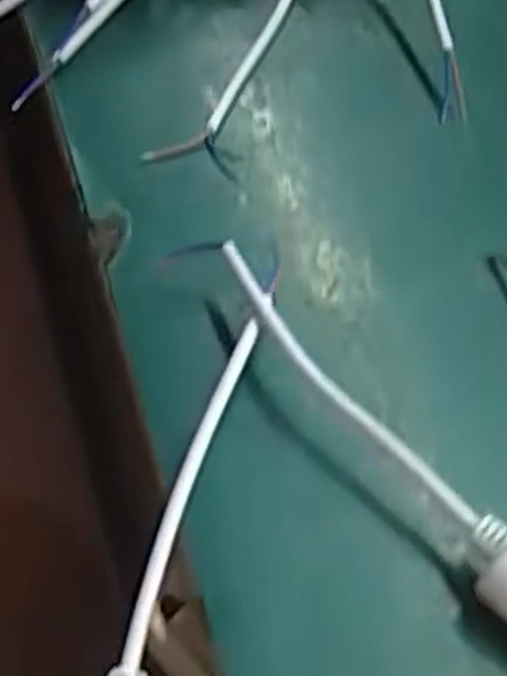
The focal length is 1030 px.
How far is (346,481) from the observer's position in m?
0.33

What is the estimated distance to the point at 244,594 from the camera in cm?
29.7

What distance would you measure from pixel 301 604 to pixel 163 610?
1.87 inches

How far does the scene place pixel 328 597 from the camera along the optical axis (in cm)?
30.1

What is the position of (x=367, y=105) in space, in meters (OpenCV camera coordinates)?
(0.049, -0.100, 0.445)

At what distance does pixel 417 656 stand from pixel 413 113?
23.8 cm

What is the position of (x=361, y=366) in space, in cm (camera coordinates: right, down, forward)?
(3.6, 1.0, 34.9)

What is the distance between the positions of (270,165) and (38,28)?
0.471 feet

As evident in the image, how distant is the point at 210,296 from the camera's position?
1.233 feet

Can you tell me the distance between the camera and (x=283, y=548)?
0.31 metres

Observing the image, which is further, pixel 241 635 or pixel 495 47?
pixel 495 47

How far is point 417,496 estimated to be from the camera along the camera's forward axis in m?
0.32

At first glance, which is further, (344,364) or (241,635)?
(344,364)

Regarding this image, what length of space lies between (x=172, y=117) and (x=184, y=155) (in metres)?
0.02

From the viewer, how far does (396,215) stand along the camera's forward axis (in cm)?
40.9

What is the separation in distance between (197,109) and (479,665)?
0.811 ft

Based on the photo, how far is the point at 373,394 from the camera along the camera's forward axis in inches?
13.46

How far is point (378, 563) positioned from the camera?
0.31 metres

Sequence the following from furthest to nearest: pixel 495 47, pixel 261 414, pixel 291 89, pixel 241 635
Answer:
pixel 495 47 → pixel 291 89 → pixel 261 414 → pixel 241 635

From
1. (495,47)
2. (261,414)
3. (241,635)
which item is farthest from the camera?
(495,47)

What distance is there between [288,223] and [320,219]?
0.058ft

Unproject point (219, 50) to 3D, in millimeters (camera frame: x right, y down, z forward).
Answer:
(-15, -130, 464)

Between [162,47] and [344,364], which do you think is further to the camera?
[162,47]
